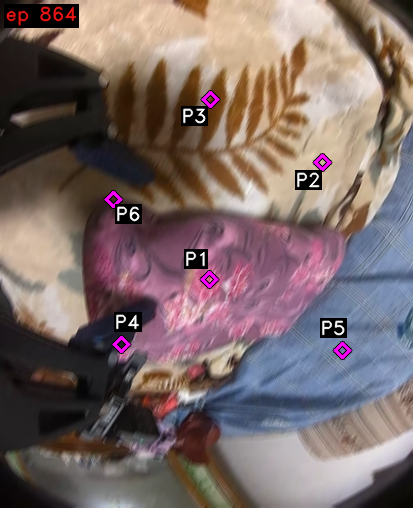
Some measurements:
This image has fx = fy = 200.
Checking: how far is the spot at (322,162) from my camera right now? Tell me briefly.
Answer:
Estimated at 6.0 inches.
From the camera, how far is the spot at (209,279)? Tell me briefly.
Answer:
Maybe 4.7 inches.
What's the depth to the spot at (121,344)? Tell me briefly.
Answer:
Depth: 3.0 inches.
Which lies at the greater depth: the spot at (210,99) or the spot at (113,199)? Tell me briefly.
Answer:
The spot at (113,199), by depth.
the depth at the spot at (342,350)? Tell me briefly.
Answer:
About 12.0 inches.
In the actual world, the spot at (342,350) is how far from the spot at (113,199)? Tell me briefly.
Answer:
19.2 inches or so.
